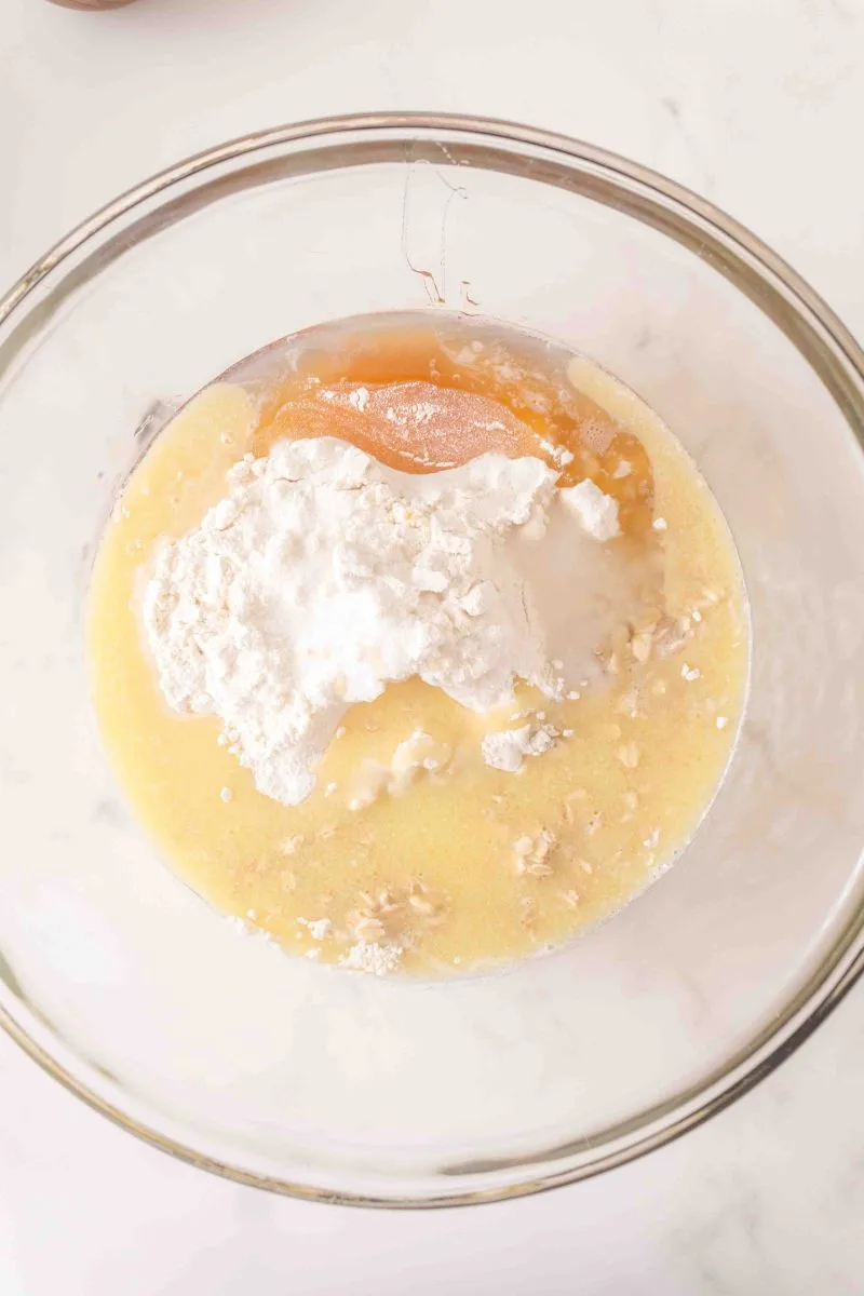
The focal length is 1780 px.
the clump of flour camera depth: 37.3 cm.
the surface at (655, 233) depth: 40.9 cm.
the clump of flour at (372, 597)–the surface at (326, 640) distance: 1.7 cm.
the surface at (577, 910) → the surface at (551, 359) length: 13.1 cm.
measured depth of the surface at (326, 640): 38.3 cm.
